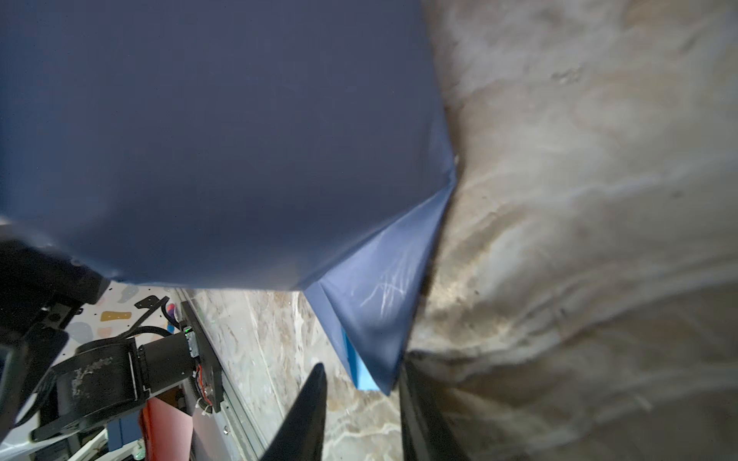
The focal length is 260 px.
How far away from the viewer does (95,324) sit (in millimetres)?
551

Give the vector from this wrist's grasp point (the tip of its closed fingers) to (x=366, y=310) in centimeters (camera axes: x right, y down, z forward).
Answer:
(0.2, -2.0, 0.7)

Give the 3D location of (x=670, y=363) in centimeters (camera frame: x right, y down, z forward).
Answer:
(5.7, 2.4, 4.8)

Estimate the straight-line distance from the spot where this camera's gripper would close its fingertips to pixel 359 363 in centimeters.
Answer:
1.6

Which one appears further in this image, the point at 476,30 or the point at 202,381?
the point at 202,381

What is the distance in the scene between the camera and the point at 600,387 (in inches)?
2.19

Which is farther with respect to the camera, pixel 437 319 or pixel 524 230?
pixel 437 319

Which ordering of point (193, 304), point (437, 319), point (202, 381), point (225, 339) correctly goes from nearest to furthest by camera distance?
point (437, 319)
point (225, 339)
point (202, 381)
point (193, 304)

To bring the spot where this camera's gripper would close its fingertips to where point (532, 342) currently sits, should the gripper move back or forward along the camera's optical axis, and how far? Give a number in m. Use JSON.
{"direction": "back", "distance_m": 0.030}

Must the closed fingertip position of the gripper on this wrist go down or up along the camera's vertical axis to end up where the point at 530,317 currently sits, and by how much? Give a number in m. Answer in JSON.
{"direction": "up", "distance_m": 0.030}

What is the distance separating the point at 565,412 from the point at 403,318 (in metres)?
0.047

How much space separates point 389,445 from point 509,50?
0.136 metres

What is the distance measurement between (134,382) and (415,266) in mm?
418

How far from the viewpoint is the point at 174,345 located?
0.365 meters

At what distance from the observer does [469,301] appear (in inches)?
2.96

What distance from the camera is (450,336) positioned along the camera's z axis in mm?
81

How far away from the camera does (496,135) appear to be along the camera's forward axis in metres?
0.065

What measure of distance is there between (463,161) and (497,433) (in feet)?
0.239

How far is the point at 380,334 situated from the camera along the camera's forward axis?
0.323ft

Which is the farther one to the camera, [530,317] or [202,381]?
[202,381]

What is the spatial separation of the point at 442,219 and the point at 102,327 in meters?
0.786

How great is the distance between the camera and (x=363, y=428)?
120 mm

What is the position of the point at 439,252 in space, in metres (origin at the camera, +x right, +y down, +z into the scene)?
(0.024, 0.007, 0.080)

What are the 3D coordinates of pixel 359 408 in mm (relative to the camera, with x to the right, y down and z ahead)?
(-2, 79, 121)

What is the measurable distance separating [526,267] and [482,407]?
0.139 ft

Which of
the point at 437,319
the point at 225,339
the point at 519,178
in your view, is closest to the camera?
the point at 519,178

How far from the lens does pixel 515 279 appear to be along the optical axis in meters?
0.065
